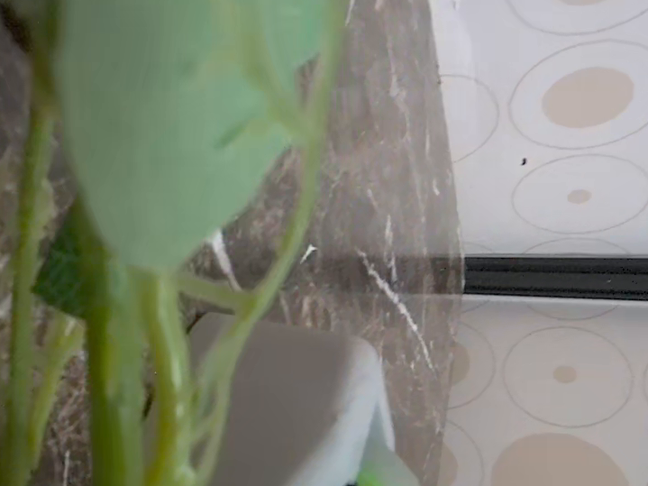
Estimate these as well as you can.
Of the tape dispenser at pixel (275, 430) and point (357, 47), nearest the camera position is the tape dispenser at pixel (275, 430).
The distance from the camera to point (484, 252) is 76.3 cm.
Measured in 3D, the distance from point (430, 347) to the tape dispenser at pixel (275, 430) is 40.8 cm.
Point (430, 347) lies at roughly 53.8 cm from the camera.
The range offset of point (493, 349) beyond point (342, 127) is 43.1 cm.
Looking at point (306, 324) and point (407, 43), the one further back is point (407, 43).
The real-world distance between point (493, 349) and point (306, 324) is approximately 50.8 cm.
